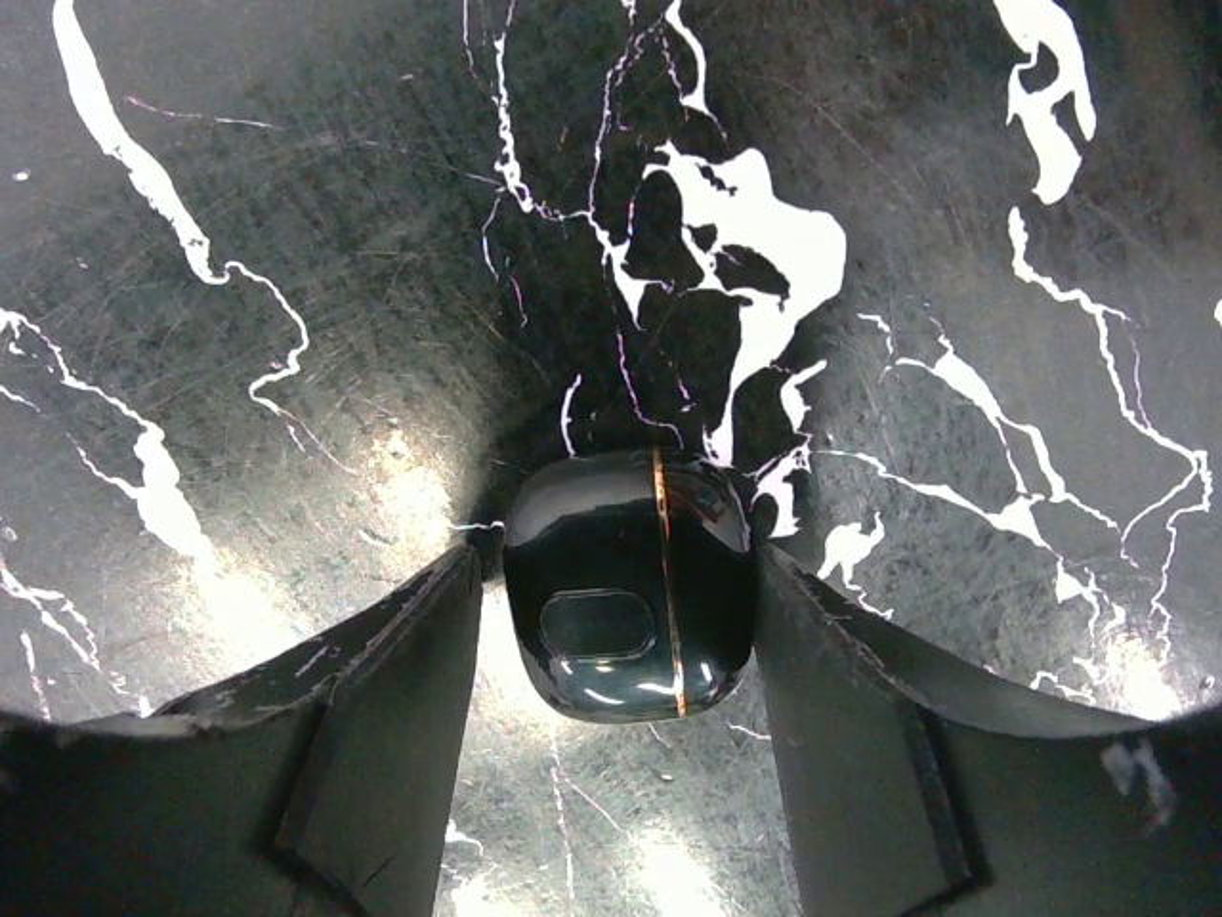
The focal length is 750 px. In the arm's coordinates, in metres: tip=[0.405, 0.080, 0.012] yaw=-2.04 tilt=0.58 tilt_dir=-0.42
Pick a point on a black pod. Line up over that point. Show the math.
Black pod: at (629, 610)
Going straight down, the gripper lands at: (609, 564)
Offset right in the image ≈ 0.004 m
Offset up in the image ≈ 0.001 m
Image right, in the arm's axes = (cos(yaw), sin(yaw)) = (cos(-2.04), sin(-2.04)) = (-0.452, -0.892)
Image up, in the arm's axes = (-sin(yaw), cos(yaw)) = (0.892, -0.452)
Move = offset right × image right + offset up × image up = 0.004 × (-0.452, -0.892) + 0.001 × (0.892, -0.452) = (-0.001, -0.004) m
Goal = tip + move = (0.405, 0.080) + (-0.001, -0.004) = (0.404, 0.076) m
Distance to move = √((-0.001)² + (-0.004)²) = 0.004 m
Lined up before moving (within 0.02 m)? 0.004 < 0.02, so yes
